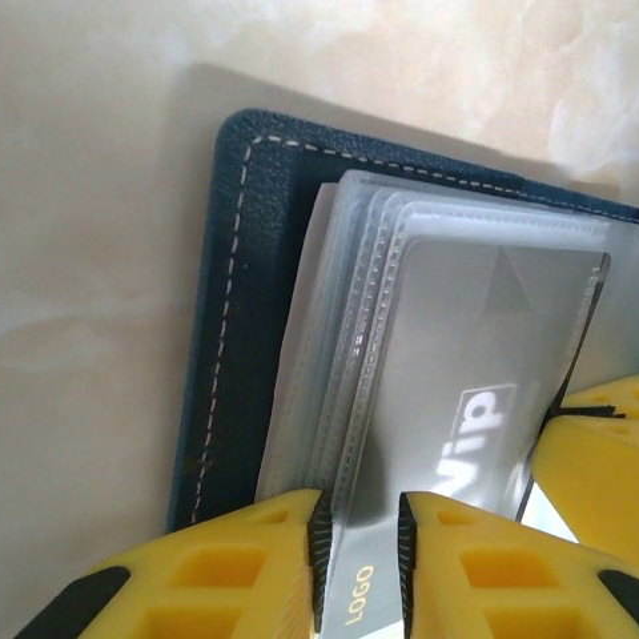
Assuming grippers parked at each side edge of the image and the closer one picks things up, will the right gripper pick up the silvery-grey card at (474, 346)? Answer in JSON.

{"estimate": "yes"}

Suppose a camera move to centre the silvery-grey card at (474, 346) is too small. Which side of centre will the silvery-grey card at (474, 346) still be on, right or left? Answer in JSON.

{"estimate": "right"}

